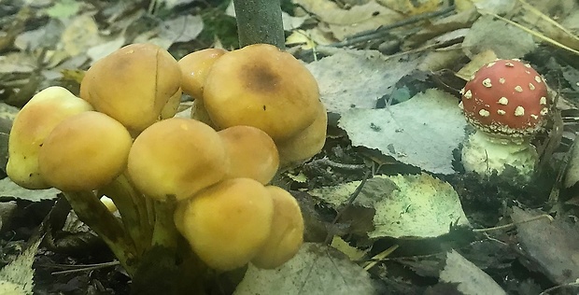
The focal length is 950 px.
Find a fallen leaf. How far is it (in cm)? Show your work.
Location: (411, 130)
Edges: (338, 125), (463, 133)
Span in the image = √((463 - 338)² + (133 - 125)²) = 125 px
Real span ≈ 6.3 cm
Distance from the camera = focal length · real span / span in the image = 950 · 6.3 / 125 = 47.9 cm
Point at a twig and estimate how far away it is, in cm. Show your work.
Location: (389, 27)
Edges: (330, 46), (454, 7)
Span in the image = √((454 - 330)² + (46 - 7)²) = 130 px
Real span ≈ 8.4 cm
Distance from the camera = focal length · real span / span in the image = 950 · 8.4 / 130 = 61.4 cm
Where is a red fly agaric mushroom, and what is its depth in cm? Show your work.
Location: (503, 117)
Edges: (496, 171), (513, 60)
Span in the image = √((513 - 496)² + (171 - 60)²) = 112 px
Real span ≈ 5.3 cm
Distance from the camera = focal length · real span / span in the image = 950 · 5.3 / 112 = 45.0 cm
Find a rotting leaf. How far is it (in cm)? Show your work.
Location: (402, 205)
Edges: (310, 192), (463, 213)
Span in the image = √((463 - 310)² + (213 - 192)²) = 154 px
Real span ≈ 6.8 cm
Distance from the camera = focal length · real span / span in the image = 950 · 6.8 / 154 = 41.9 cm
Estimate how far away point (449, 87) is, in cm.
50.8
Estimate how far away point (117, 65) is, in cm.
33.2
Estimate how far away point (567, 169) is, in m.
0.43
